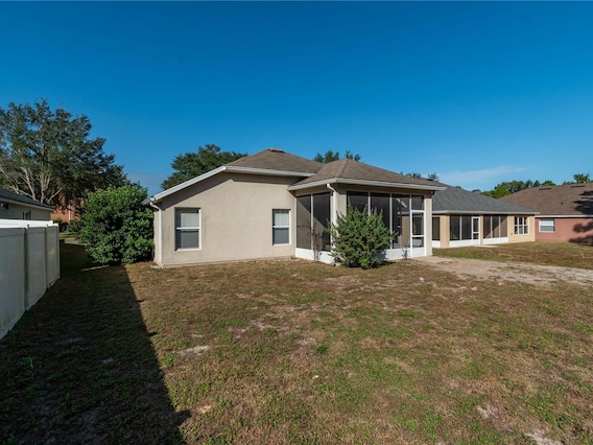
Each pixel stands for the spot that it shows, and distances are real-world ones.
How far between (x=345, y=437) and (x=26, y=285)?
623 cm

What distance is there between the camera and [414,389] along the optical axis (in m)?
2.93

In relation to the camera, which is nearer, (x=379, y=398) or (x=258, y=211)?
(x=379, y=398)

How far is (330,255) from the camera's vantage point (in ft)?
36.2

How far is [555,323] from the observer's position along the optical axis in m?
4.87

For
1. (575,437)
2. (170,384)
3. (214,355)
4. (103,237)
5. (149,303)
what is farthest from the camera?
(103,237)

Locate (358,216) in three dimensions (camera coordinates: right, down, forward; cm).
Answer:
(216, -20, 1027)

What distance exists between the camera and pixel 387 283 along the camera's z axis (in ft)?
26.1

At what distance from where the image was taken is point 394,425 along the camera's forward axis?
7.90 ft

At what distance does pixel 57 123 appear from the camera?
32585mm

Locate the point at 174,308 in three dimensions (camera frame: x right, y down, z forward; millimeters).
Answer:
(-2353, 1670, 5732)

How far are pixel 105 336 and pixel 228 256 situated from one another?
7.55 metres

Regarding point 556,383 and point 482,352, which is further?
point 482,352

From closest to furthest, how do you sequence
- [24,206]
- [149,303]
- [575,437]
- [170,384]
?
[575,437]
[170,384]
[149,303]
[24,206]

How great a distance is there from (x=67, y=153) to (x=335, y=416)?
39.7 metres

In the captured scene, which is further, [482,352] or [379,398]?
[482,352]

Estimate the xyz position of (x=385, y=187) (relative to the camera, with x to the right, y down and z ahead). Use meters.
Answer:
(3.66, -1.43, 12.10)

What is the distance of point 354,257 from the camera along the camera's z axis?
10209mm

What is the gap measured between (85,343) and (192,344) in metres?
1.47

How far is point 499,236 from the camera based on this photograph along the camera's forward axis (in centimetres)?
2253

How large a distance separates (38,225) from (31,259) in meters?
1.95

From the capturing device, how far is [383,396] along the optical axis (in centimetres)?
280

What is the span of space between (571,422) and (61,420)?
4.23 m
